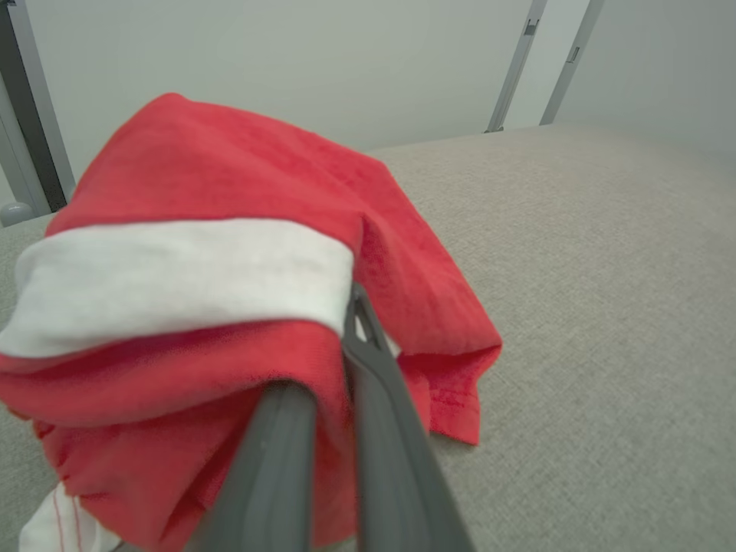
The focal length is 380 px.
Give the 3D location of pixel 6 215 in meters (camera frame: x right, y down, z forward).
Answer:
(-0.472, -0.079, 0.434)

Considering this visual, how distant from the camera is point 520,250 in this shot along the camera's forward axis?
278 millimetres

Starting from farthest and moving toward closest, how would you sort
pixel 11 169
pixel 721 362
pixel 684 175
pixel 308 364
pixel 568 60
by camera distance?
pixel 568 60 > pixel 684 175 > pixel 11 169 > pixel 721 362 > pixel 308 364

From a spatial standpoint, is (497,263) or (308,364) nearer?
(308,364)

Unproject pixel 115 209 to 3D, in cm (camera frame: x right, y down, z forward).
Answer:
(-6.2, -1.6, 8.5)

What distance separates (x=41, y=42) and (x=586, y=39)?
3.598 ft

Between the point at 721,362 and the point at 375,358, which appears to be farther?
the point at 721,362

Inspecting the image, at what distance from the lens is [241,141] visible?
0.10m

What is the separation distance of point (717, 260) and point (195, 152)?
16.13 inches

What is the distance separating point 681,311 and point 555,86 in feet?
3.16

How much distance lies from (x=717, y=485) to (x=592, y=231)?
20.1 centimetres

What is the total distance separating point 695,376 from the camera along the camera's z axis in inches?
8.36

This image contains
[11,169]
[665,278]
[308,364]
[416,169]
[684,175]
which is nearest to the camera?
[308,364]

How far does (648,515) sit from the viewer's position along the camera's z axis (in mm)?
150

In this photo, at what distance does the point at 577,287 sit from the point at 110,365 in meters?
0.26

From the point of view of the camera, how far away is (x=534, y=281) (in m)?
0.25

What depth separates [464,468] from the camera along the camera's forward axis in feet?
0.49

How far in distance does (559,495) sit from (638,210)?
0.32m

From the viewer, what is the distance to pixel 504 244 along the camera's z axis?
27.9 centimetres

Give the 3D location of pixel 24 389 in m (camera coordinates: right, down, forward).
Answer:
(-0.082, 0.027, 0.080)

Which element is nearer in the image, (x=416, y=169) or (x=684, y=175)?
(x=416, y=169)

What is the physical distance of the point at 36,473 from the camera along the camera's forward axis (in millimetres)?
126

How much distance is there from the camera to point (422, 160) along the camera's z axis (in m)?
0.40
